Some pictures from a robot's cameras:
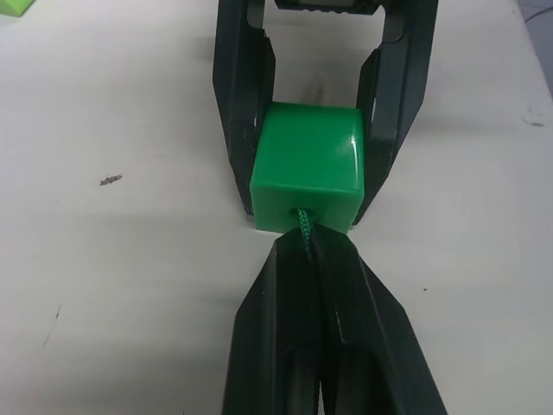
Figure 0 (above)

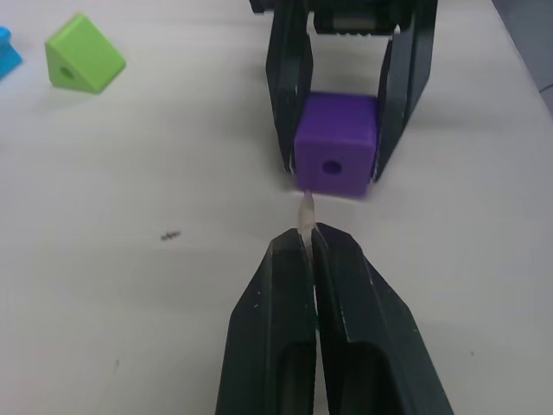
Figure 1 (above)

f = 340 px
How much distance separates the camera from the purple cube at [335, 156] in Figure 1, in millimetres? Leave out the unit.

123

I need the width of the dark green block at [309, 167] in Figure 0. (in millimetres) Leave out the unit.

29

